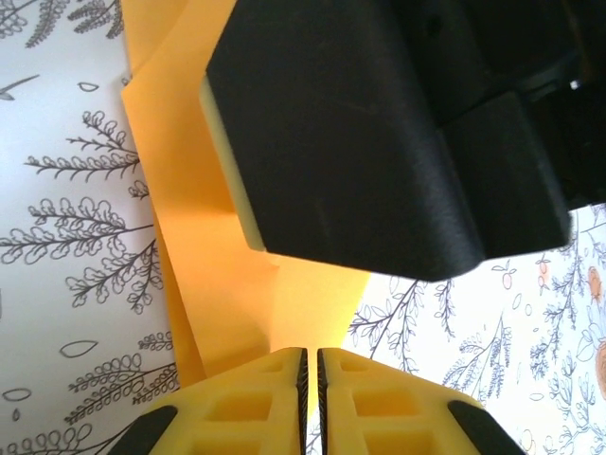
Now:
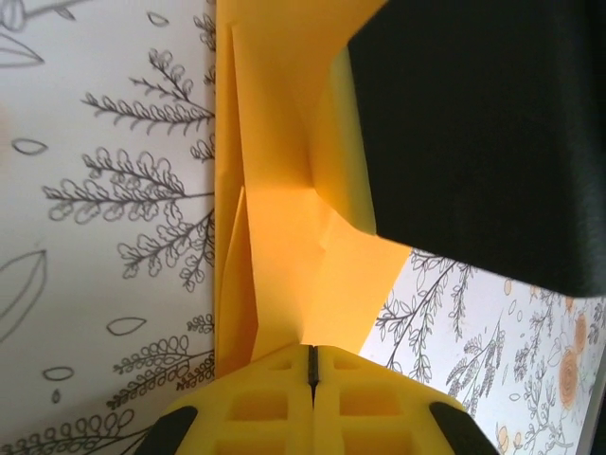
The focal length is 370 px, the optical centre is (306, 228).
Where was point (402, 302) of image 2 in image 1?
[375, 307]
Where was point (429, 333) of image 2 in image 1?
[412, 335]
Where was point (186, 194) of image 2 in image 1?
[127, 228]
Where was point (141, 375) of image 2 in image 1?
[96, 392]
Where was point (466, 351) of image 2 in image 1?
[462, 350]
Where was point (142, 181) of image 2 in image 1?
[84, 222]
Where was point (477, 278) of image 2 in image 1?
[465, 275]
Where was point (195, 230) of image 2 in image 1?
[139, 259]
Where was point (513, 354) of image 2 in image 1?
[527, 351]
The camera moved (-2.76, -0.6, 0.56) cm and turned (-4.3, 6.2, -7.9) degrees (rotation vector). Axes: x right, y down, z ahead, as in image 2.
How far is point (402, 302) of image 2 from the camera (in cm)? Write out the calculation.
Match in image 1: (375, 307)
Lens distortion: small
Corrected for the turn = (375, 307) rotated by (4.3, -6.2, 7.9) degrees = (324, 283)
Shift in x = 324 - 402 = -78 px
Pixels from centre = 324 - 306 = 18 px
Depth = (focal length * move right - pixels from centre * move ahead) / shift = (370 * (-2.76) - 18 * 0.56) / (-78) = (-1021.2 - 10.08) / (-78) = -1031.28 / (-78) = 13.2 cm
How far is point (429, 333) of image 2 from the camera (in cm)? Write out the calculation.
Match in image 1: (412, 335)
Lens distortion: small
Corrected for the turn = (412, 335) rotated by (4.3, -6.2, 7.9) degrees = (355, 314)
Shift in x = 355 - 429 = -74 px
Pixels from centre = 355 - 306 = 49 px
Depth = (focal length * move right - pixels from centre * move ahead) / shift = (370 * (-2.76) - 49 * 0.56) / (-74) = (-1021.2 - 27.44) / (-74) = -1048.64 / (-74) = 14.2 cm
